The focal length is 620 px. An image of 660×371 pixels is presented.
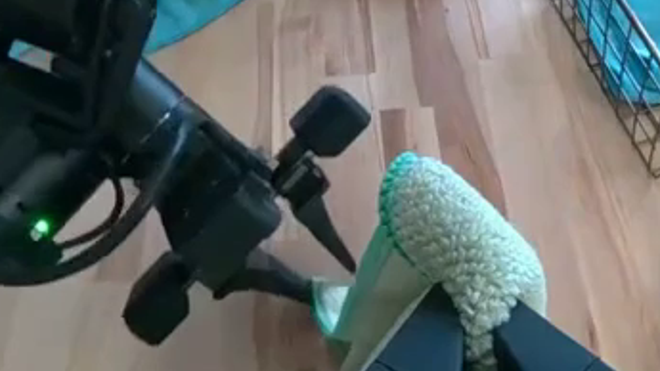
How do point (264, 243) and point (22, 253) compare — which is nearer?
point (22, 253)

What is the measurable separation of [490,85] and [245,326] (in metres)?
0.280

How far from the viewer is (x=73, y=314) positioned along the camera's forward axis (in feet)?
1.470

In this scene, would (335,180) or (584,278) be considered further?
(335,180)

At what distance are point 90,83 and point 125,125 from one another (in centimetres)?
2.6

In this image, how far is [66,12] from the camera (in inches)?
10.47

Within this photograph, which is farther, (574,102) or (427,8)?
(427,8)

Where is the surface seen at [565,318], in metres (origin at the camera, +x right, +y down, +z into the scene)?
(0.162, 0.092, 0.407)

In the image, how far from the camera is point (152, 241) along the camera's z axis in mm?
472

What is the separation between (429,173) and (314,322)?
329mm

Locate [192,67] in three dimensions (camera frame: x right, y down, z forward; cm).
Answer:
(-11.7, -10.1, 55.8)

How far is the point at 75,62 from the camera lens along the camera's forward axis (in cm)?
28.1

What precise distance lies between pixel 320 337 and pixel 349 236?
0.078 meters

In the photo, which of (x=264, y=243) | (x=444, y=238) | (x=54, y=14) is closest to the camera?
(x=444, y=238)

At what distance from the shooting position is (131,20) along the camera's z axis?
10.84 inches

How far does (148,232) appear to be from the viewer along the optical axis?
476 millimetres

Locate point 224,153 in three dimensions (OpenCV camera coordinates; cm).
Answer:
(-5.3, -1.6, 33.2)

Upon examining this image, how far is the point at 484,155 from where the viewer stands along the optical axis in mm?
482

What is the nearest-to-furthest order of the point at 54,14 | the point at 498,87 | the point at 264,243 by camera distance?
the point at 54,14, the point at 264,243, the point at 498,87

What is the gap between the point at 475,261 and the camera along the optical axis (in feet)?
0.315

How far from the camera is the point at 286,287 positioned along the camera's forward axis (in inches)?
15.01

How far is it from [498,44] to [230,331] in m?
0.332

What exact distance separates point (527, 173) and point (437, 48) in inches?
5.77
